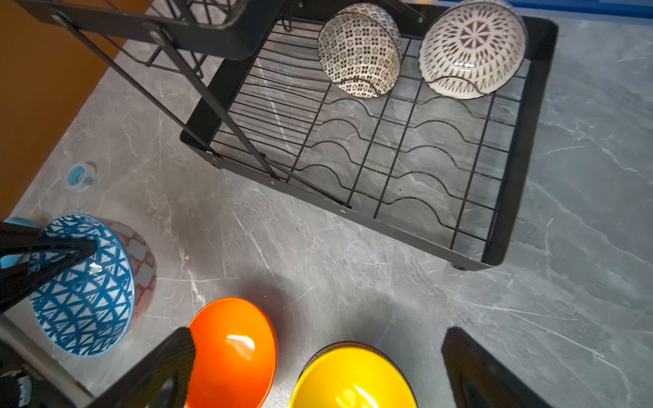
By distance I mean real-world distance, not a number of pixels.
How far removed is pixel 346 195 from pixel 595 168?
0.301 metres

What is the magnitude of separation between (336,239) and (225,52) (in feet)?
0.801

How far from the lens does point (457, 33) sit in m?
0.323

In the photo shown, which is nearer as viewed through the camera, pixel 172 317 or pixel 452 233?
pixel 452 233

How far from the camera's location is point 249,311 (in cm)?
28.5

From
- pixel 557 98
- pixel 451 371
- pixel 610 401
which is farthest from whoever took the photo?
pixel 557 98

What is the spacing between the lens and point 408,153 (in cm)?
33.7

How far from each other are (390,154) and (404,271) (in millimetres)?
147

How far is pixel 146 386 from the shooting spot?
0.067 m

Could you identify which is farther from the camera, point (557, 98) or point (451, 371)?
point (557, 98)

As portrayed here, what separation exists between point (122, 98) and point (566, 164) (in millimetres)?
745

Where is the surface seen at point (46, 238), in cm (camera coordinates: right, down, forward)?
(-25.1, 2.9, 21.7)

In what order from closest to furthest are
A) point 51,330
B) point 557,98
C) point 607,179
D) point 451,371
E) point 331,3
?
1. point 451,371
2. point 51,330
3. point 607,179
4. point 557,98
5. point 331,3

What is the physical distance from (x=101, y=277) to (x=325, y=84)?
376 millimetres

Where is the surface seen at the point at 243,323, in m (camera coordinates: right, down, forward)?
(-0.100, 0.134, 0.296)

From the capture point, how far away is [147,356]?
7.5 centimetres

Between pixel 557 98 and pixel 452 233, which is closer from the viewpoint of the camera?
pixel 452 233

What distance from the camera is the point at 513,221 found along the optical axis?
0.770 ft

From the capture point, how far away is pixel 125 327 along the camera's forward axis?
20.9 cm

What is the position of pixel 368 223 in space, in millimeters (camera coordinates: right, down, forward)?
(48, 21, 287)

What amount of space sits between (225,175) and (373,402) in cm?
33.8

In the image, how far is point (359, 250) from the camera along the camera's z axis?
0.322m

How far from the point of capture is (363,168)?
34.4 centimetres
